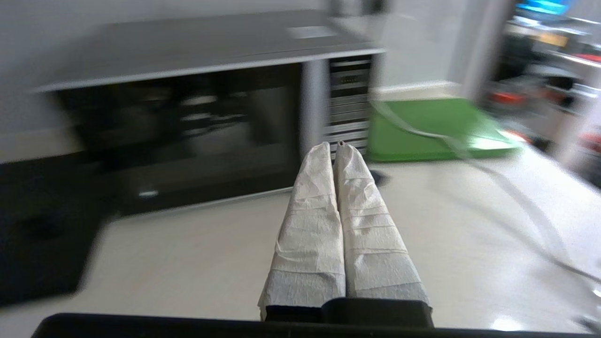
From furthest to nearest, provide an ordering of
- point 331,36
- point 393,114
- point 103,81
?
1. point 393,114
2. point 331,36
3. point 103,81

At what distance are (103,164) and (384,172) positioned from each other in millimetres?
538

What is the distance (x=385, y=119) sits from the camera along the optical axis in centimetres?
83.2

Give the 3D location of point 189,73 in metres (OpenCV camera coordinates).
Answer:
(-0.159, -0.138, 0.428)

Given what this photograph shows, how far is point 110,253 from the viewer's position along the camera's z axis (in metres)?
0.524

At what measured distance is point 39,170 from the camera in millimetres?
723

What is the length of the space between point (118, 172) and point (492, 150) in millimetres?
777

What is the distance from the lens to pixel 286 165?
56.5 cm

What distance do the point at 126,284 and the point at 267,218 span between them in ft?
0.832

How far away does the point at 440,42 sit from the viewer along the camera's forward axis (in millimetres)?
927

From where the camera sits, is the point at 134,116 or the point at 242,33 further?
the point at 242,33

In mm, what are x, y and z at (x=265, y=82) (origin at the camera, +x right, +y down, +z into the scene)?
(-56, -135, 465)

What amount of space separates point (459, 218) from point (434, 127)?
312 millimetres

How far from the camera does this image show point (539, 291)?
448 millimetres

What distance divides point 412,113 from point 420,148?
160mm

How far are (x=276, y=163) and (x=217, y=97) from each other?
0.159 metres

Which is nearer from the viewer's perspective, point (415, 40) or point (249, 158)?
point (249, 158)

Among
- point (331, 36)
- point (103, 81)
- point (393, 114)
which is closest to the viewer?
point (103, 81)

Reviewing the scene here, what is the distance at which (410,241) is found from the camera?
1.737ft

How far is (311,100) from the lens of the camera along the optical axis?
1.592ft

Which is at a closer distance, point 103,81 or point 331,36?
point 103,81

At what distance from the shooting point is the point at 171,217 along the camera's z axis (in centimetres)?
58.7

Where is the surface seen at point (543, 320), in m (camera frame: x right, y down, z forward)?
(0.339, 0.210, 0.416)
